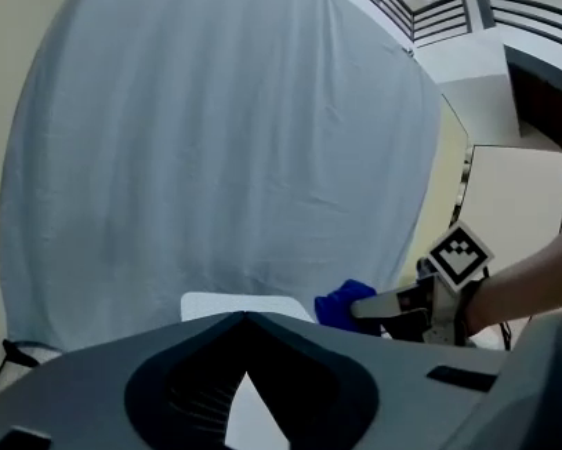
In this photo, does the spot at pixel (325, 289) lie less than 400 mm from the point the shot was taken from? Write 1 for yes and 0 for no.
0

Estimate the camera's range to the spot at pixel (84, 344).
550 mm

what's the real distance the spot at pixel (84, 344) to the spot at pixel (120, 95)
914 mm

